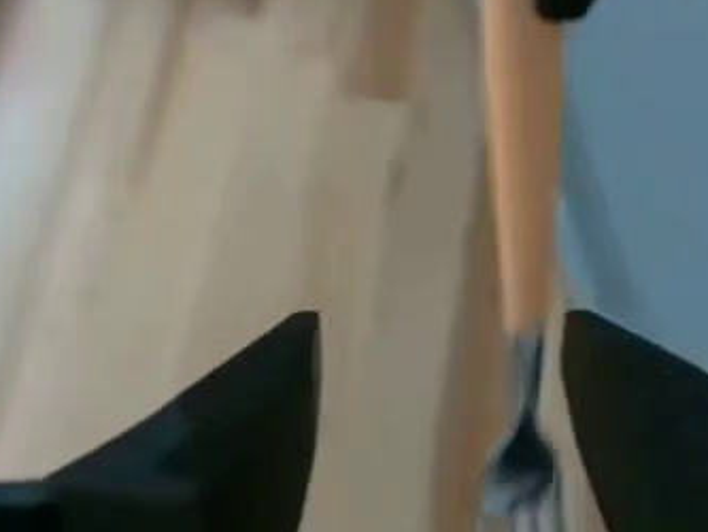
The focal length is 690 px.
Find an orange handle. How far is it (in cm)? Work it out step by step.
Pixel: (521, 39)
Endpoints: (485, 93), (560, 93)
Apparent size = 560 - 485 = 75 px
Actual size ~ 1.7 cm
Distance from the camera = focal length * actual size / apparent size = 690 * 1.7 / 75 = 15.6 cm
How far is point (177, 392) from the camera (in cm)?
34.9
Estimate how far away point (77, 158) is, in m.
0.392
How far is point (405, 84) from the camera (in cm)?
38.0
